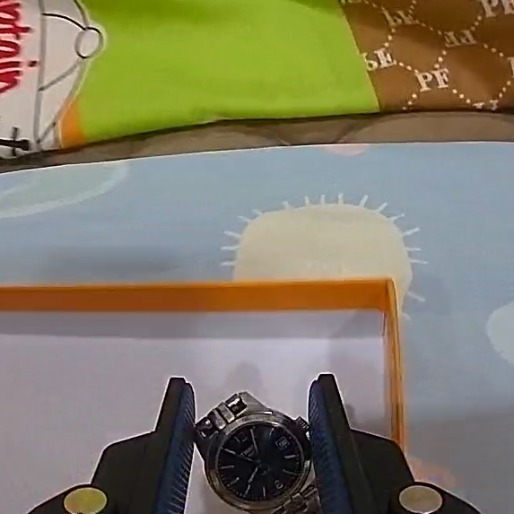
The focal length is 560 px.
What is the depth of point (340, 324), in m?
0.16
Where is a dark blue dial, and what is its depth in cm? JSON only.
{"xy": [261, 460], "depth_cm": 10.8}
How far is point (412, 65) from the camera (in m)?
0.26
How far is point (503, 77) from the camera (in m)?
0.24
